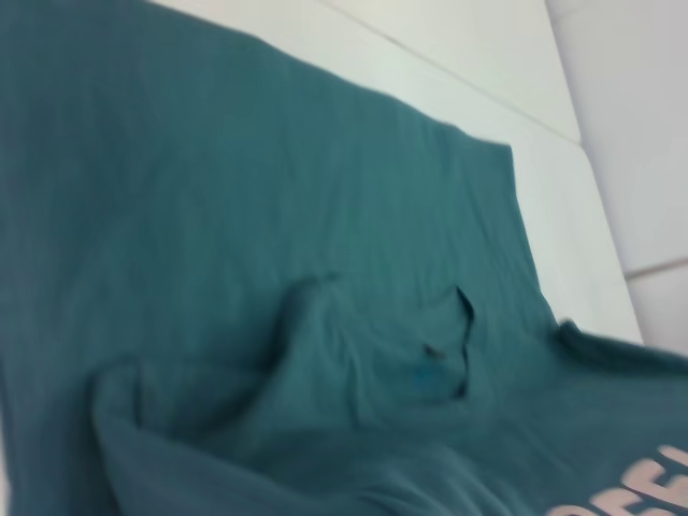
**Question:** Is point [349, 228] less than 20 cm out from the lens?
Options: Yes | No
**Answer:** No

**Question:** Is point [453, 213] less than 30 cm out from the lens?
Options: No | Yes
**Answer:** No

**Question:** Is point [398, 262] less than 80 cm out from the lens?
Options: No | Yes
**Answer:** Yes

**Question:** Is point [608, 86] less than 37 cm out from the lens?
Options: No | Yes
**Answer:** No

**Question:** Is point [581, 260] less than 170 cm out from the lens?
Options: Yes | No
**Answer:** Yes

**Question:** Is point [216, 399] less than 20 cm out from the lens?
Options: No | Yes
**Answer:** No

